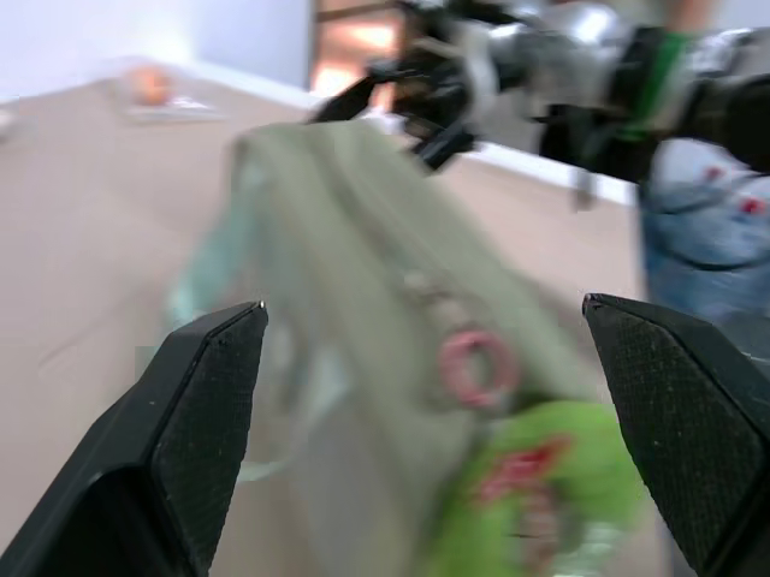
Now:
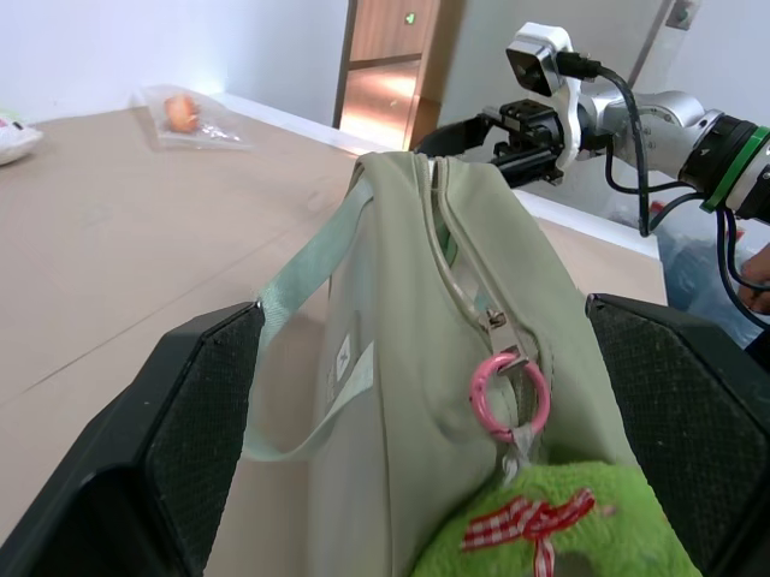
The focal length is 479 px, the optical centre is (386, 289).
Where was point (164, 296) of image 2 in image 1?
[150, 271]
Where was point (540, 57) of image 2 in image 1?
moved
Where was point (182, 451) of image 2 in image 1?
on the gripper
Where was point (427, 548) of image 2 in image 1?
moved
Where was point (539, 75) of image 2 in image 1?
moved
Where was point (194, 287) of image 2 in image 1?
[178, 261]
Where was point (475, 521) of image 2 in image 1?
moved
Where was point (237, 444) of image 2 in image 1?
on the gripper
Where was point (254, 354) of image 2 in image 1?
on the gripper
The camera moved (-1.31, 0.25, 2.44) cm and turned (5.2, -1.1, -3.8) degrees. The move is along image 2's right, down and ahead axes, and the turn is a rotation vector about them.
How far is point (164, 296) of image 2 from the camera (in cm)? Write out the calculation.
In image 1: (150, 271)
Lens distortion: small
Corrected for the turn = (150, 271) rotated by (-5.2, 1.1, 3.8) degrees = (162, 299)
Parallax in y = 299 - 296 = 3 px, too small to triangulate
Estimated depth: about 36.0 cm
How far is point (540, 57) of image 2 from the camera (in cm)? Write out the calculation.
In image 1: it moved, so can't triangulate
Estimated depth: about 29.7 cm
